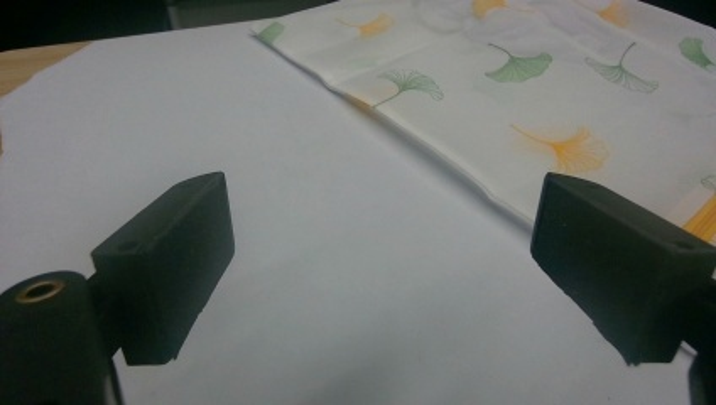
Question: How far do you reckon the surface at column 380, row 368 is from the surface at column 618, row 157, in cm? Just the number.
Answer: 21.4

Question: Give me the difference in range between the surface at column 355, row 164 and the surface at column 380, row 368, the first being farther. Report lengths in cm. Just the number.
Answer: 9.6

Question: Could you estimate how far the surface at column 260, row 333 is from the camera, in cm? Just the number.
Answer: 14.0

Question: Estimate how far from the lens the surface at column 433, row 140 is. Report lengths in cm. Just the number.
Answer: 24.3

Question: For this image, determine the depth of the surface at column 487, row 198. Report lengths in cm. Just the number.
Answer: 20.8

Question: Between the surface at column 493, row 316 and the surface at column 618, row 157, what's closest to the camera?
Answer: surface at column 493, row 316

